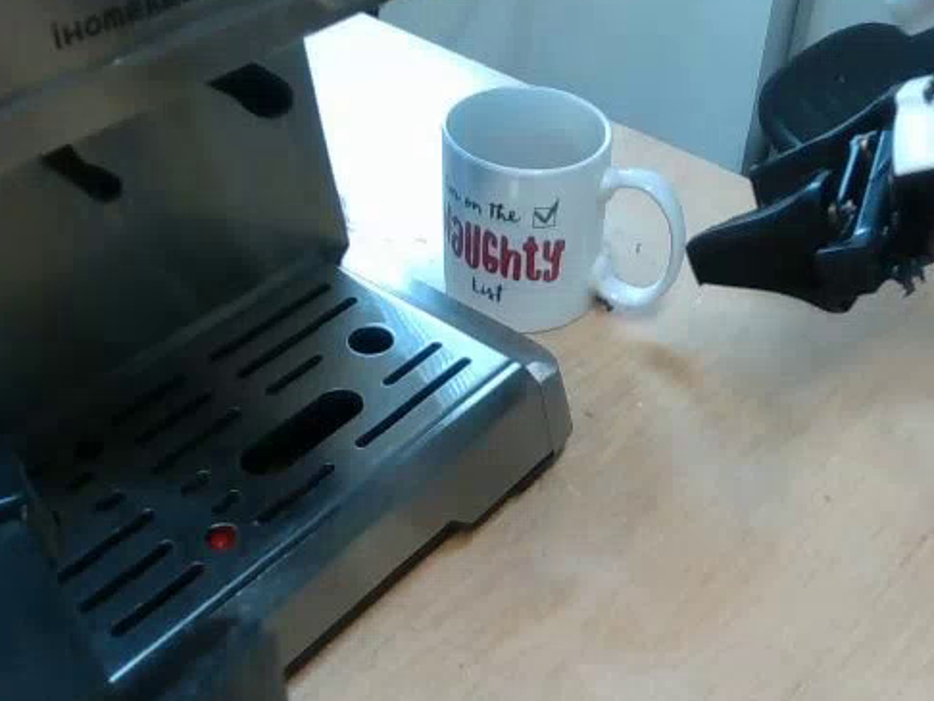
grip width for the mug	11.3 cm.
camera-to-mug distance	52.4 cm.
the espresso machine depth value	44.0 cm.
